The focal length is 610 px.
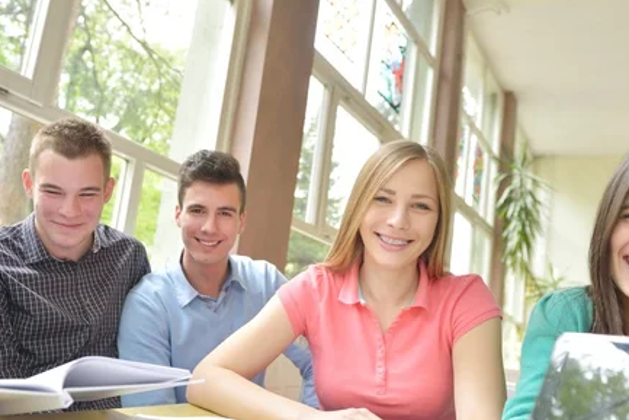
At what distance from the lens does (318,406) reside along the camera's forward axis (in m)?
1.43

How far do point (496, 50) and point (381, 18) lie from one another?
114 inches

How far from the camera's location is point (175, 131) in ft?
9.13

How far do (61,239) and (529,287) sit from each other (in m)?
7.53

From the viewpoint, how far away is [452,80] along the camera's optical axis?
20.0 feet

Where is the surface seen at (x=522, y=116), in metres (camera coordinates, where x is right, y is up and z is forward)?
(2.93, 1.31, 8.97)

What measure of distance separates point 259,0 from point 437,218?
2207mm

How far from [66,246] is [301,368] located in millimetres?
807

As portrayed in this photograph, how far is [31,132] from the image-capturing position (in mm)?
2062

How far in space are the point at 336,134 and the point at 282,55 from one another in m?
1.12

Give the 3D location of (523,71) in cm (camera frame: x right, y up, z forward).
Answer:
(253, 168, 773)

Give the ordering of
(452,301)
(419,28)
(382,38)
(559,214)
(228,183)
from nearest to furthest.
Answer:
1. (452,301)
2. (228,183)
3. (382,38)
4. (419,28)
5. (559,214)

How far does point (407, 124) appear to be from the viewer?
5.59 metres

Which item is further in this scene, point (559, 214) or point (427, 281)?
point (559, 214)

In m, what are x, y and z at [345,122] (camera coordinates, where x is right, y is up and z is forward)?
(0.21, 0.62, 4.39)

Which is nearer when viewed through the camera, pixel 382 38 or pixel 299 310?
pixel 299 310

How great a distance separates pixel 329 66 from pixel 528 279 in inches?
213

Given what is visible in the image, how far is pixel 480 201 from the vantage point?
25.8 ft

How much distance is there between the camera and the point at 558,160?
1033cm

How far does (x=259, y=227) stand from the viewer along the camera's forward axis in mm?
2958

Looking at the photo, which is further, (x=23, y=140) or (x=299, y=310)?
(x=23, y=140)

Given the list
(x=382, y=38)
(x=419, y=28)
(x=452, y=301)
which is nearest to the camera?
(x=452, y=301)

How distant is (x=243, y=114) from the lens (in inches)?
120
